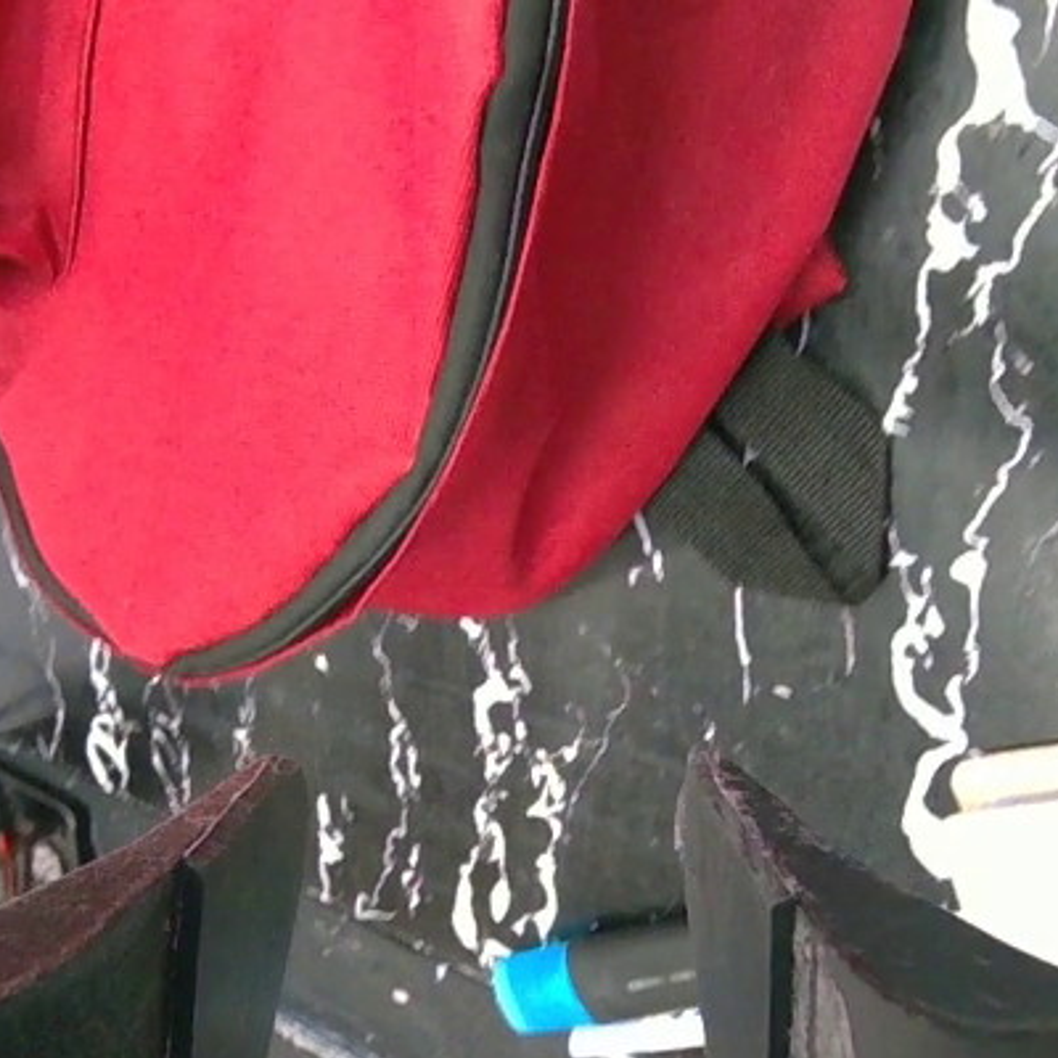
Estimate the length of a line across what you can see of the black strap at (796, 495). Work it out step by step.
Real size ≈ 5.2 cm
Edge pixels: (738, 581), (861, 402)
Size in the image = √((861 − 738)² + (581 − 402)²) = 217 px
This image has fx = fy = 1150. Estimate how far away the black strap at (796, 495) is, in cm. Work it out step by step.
Distance = focal length × real size ÷ size in the image = 1150 × 5.2 ÷ 217 = 27.6 cm
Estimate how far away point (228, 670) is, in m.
0.267
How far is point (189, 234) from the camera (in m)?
0.283
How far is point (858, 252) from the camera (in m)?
0.248
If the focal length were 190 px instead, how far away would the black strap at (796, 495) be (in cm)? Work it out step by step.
Distance = focal length × real size ÷ size in the image = 190 × 5.2 ÷ 217 = 4.6 cm
